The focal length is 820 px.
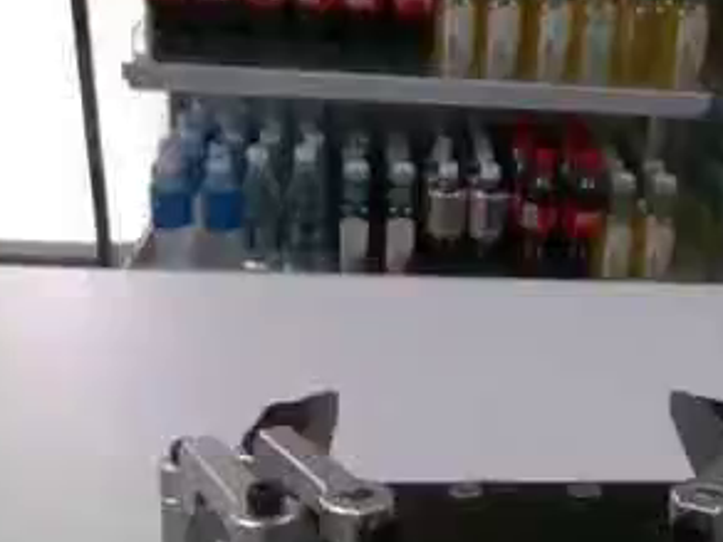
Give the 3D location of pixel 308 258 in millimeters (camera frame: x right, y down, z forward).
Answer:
(-82, -22, 1358)

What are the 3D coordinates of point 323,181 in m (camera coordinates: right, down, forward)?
(-0.057, -0.143, 1.304)

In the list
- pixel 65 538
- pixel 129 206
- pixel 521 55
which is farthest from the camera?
pixel 129 206

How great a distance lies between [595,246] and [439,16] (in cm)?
45.7

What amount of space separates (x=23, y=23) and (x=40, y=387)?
1.647 metres

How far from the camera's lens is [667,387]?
0.426 m

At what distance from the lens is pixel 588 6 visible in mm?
1170

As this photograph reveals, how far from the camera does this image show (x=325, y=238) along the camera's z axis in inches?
53.08

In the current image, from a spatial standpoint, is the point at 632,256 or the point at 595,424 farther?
the point at 632,256

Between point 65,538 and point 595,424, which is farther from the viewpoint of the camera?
point 595,424

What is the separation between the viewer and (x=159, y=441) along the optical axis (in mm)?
389

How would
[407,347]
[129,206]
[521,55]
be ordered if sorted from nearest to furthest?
[407,347], [521,55], [129,206]

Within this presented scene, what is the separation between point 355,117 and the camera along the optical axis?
147.4cm

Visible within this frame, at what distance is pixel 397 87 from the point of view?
3.941ft

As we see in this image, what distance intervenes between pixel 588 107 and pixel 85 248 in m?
1.360

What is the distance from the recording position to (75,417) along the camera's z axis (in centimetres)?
40.5

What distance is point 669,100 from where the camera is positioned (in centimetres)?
119.7

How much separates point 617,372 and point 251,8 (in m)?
0.925

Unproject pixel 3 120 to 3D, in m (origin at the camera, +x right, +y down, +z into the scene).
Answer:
(-0.808, -0.349, 1.948)

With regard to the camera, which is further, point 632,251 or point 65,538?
point 632,251

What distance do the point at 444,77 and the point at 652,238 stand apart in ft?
1.454

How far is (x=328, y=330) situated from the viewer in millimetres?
473

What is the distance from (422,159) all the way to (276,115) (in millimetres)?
270
